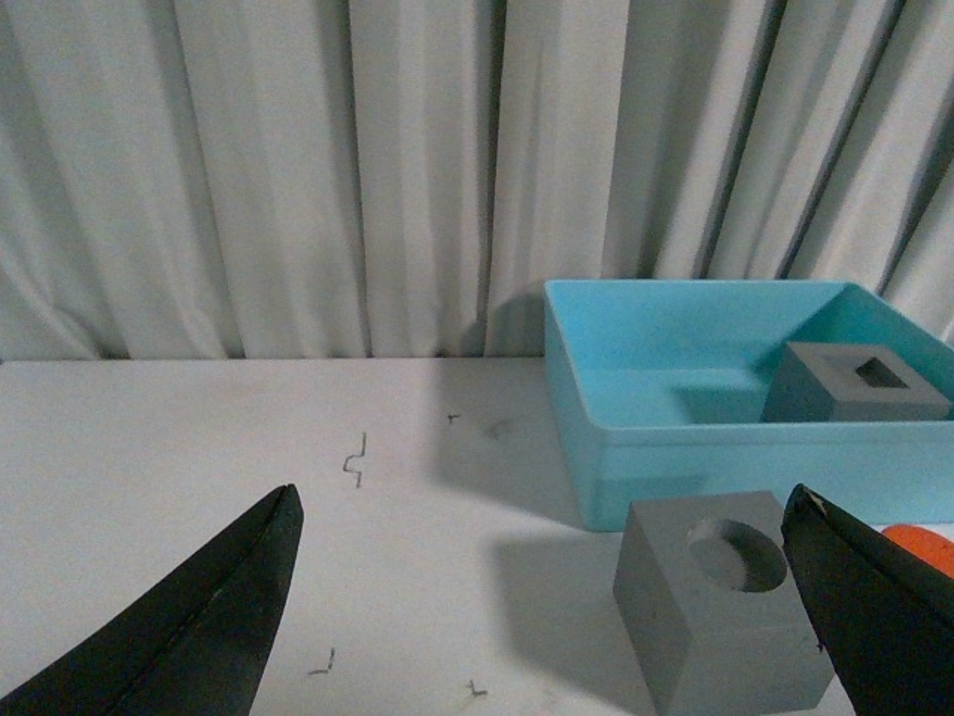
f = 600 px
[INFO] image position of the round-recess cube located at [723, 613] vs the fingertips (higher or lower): lower
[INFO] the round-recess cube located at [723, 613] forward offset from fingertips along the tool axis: 0.107 m
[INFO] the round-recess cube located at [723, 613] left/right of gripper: right
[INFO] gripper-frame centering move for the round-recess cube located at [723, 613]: 0.109 m right and 0.173 m down
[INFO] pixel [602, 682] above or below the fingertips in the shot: below
